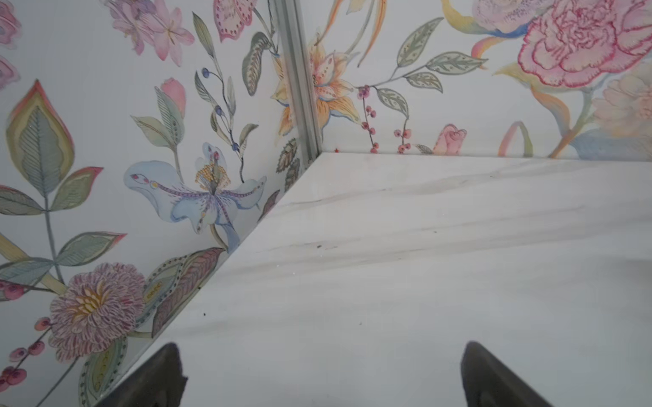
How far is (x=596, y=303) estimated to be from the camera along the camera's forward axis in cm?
24.3

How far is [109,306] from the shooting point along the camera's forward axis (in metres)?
0.294

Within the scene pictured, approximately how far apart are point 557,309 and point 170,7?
0.483m

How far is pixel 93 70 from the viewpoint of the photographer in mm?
262

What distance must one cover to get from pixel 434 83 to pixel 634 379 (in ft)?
1.408

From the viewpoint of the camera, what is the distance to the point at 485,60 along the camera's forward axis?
45.6 cm

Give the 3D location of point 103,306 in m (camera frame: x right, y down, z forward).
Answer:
(-0.226, 0.098, 0.290)

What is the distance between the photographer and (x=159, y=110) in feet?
1.065

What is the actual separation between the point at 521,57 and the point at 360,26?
0.850ft

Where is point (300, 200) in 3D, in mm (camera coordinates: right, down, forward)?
(-40, -5, 450)

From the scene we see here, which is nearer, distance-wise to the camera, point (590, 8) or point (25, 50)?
point (25, 50)

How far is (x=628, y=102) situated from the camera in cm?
41.7

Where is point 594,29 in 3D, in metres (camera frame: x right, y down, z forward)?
(0.374, -0.226, 0.396)

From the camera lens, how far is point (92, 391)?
0.284m

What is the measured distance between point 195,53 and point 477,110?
1.475 ft

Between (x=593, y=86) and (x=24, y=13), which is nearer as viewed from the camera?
(x=24, y=13)

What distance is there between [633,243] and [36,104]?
556mm

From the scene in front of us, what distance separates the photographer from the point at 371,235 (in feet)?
1.168

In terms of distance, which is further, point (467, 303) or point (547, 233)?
point (547, 233)

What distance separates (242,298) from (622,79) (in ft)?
1.912

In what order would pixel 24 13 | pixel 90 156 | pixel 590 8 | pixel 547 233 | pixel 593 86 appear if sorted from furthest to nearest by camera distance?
pixel 593 86 → pixel 590 8 → pixel 547 233 → pixel 90 156 → pixel 24 13

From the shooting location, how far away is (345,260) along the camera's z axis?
328 millimetres

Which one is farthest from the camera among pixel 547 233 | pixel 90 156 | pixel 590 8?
pixel 590 8
